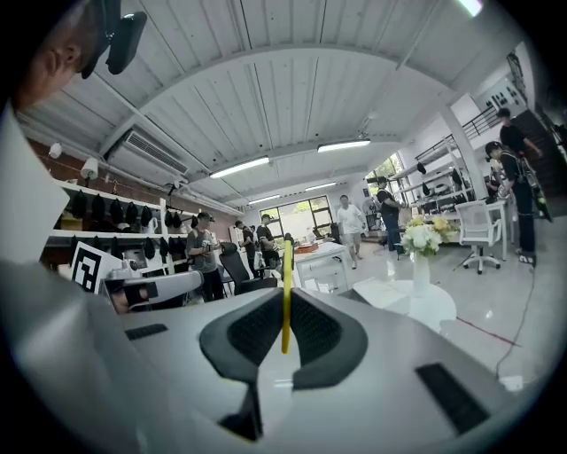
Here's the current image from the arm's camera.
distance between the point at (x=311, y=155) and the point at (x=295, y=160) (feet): 1.4
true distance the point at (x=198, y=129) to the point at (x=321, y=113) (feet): 6.5
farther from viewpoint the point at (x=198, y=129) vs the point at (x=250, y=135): point at (x=250, y=135)
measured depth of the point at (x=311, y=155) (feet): 10.5
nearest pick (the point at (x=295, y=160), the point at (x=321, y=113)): point at (x=321, y=113)
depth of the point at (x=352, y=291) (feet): 1.9
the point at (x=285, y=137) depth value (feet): 7.7
